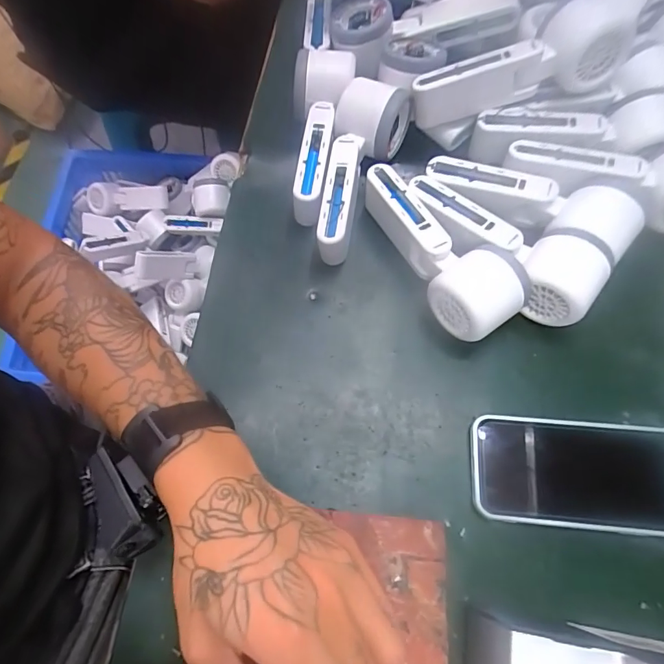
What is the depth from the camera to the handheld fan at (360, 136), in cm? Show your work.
Edges: (383, 84), (324, 263)
Real size parallel to the image plane ≈ 16.2 cm
Size in pixels = sqrt((383 - 324)^2 + (263 - 84)^2) = 188 px
Focal length ≈ 460 px
Depth = focal length * real size / size in pixels = 460 * 16.2 / 188 = 39.6 cm
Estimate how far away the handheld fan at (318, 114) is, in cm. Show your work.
Edges: (329, 49), (298, 223)
Real size parallel to the image plane ≈ 15.9 cm
Size in pixels = sqrt((329 - 298)^2 + (223 - 49)^2) = 177 px
Depth = focal length * real size / size in pixels = 460 * 15.9 / 177 = 41.3 cm
